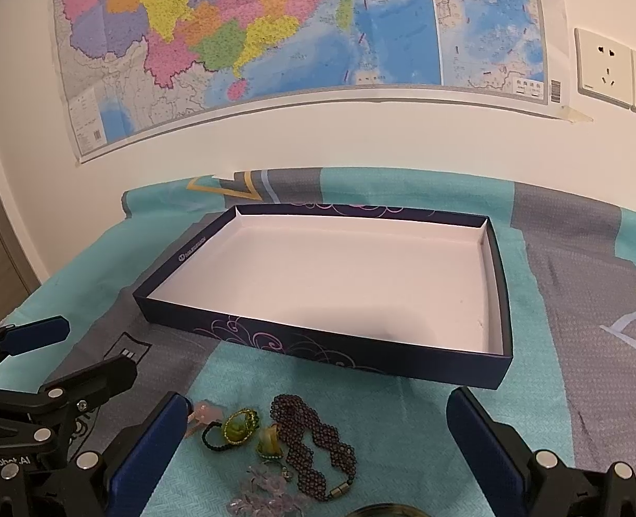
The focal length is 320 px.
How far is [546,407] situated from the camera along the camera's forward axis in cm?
14.4

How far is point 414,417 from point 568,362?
126 mm

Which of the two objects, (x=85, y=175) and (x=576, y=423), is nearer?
(x=576, y=423)

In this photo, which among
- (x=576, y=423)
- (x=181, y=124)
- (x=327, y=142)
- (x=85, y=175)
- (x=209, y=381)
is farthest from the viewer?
(x=85, y=175)

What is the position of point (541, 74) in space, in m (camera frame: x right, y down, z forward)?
(0.262, -0.233, 0.264)

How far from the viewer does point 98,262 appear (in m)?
0.402

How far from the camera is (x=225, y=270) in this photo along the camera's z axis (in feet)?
1.049

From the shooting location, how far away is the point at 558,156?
1.000ft

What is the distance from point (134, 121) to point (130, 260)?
1.003 feet

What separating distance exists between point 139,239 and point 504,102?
0.539 metres

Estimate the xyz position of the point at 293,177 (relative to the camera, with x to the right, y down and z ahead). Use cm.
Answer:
(-3.5, -11.6, 44.4)

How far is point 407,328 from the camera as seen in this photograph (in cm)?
22.0

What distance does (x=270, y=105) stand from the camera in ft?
1.361

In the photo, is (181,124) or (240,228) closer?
(240,228)

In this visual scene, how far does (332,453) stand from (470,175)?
35.8 cm

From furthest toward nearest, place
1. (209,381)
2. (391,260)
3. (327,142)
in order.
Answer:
(327,142) > (391,260) > (209,381)

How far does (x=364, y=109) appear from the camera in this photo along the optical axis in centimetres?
37.8

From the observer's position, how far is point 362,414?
0.168 m

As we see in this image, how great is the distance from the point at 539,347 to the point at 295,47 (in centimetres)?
42.7

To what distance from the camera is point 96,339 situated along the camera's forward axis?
9.94 inches

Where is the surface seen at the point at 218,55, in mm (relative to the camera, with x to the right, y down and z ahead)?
(-143, -308, 389)

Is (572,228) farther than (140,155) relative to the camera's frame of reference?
No

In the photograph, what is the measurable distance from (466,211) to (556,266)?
0.141m
